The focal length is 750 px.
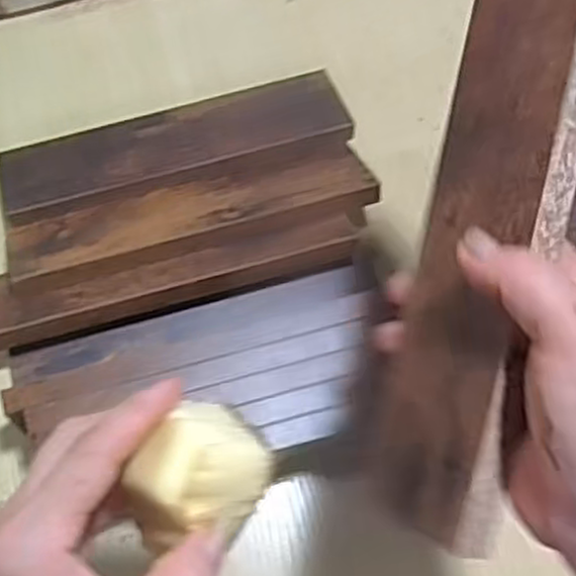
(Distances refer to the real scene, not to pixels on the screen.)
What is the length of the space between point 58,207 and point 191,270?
111 mm

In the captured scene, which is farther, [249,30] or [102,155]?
[249,30]

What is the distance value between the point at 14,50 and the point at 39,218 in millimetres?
166

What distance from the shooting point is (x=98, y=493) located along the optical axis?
25.9cm

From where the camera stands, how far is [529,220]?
292 mm

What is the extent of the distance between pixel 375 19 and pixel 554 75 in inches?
13.34

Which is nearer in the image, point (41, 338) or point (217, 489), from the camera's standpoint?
point (217, 489)

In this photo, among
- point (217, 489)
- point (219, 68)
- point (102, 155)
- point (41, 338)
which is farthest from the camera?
point (219, 68)

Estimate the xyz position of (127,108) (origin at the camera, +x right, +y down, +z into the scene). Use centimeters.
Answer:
(-12.1, -13.4, 56.4)

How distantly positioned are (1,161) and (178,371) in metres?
0.21

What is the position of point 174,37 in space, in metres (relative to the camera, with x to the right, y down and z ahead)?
(-0.089, -0.191, 0.587)

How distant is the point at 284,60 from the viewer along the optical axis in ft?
1.93

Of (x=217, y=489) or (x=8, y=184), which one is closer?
(x=217, y=489)

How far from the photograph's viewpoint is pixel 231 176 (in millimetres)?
529

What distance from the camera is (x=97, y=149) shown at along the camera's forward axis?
519mm

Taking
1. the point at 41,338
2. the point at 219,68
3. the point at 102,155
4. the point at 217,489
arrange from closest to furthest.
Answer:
the point at 217,489 < the point at 41,338 < the point at 102,155 < the point at 219,68

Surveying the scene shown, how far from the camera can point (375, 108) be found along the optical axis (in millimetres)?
572

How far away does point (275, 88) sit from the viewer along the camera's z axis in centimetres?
55.8

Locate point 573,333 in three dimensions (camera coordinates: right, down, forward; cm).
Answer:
(8.9, 1.6, 25.7)

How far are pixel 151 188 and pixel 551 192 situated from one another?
11.69 inches

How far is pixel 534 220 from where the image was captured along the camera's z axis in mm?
292

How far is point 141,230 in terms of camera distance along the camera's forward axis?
489 mm

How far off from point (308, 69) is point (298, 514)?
0.32 meters
